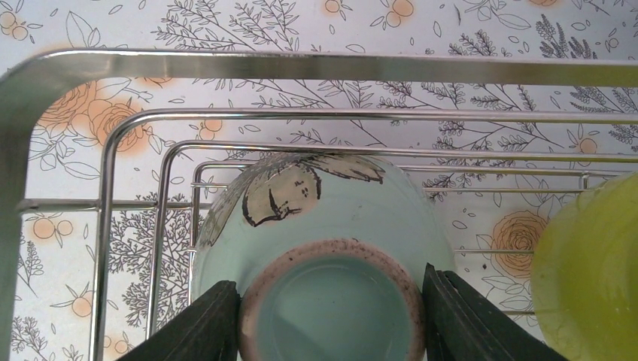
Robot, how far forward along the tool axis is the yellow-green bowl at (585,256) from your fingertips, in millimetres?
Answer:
24 millimetres
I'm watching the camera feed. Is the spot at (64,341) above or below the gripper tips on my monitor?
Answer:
below
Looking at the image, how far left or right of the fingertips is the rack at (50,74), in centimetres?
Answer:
6.0 centimetres to the left
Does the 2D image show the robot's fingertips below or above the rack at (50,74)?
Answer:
below
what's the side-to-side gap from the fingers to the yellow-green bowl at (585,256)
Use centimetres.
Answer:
9.3 centimetres to the right
